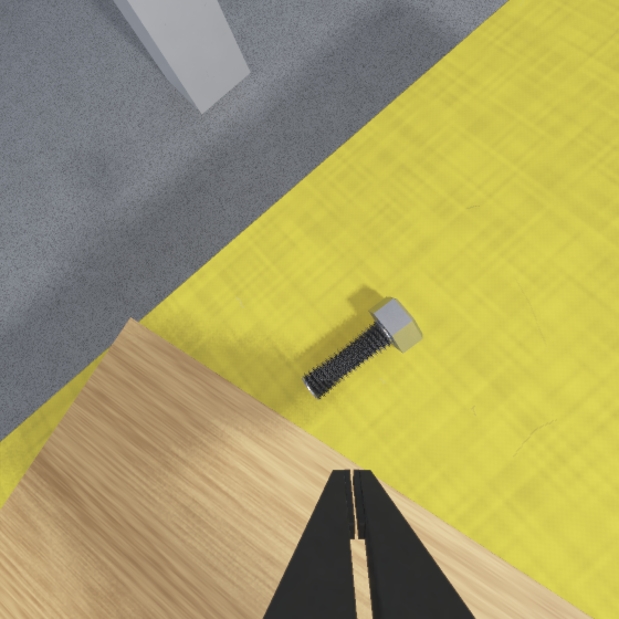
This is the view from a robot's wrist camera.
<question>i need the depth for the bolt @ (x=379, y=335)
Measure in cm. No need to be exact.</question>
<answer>Roughly 24 cm from the viewpoint.</answer>
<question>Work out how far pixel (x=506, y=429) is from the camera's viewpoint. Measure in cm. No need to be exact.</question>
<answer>The depth is 23 cm.</answer>
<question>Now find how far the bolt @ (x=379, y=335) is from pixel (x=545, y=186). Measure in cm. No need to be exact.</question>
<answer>roughly 12 cm</answer>
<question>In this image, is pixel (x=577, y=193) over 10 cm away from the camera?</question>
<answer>Yes</answer>
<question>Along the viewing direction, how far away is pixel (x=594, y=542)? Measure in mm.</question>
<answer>Roughly 207 mm.</answer>
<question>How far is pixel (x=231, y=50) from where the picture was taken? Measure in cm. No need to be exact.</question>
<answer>126 cm, roughly.</answer>
